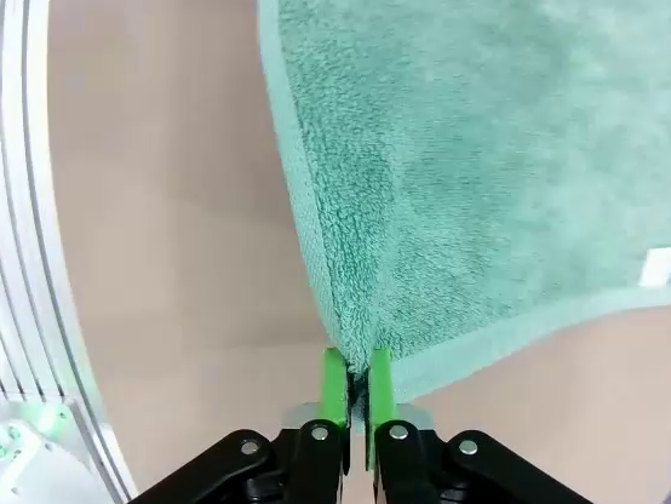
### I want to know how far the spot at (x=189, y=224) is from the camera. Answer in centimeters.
21.6 centimeters

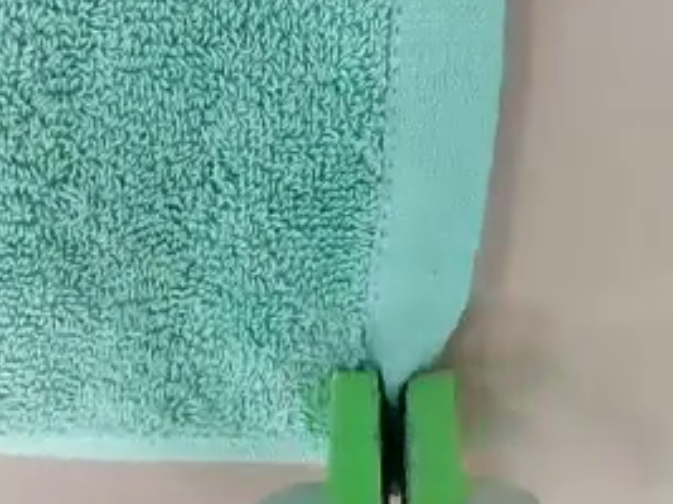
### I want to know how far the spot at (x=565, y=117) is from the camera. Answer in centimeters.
14.1 centimeters

